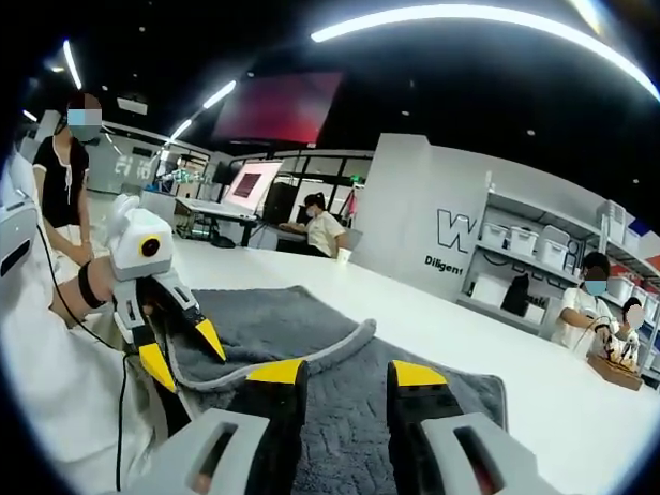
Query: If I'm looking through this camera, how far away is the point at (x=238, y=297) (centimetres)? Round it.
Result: 36 centimetres from the camera.
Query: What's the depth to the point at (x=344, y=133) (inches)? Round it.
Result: Roughly 144 inches from the viewpoint.
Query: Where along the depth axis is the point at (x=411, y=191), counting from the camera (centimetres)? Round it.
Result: Estimated at 280 centimetres.
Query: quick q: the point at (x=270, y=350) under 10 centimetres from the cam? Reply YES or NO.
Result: NO
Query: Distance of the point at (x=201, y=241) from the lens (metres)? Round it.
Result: About 0.72 metres.
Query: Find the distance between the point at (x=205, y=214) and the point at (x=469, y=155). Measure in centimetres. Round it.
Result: Best guess: 313 centimetres.
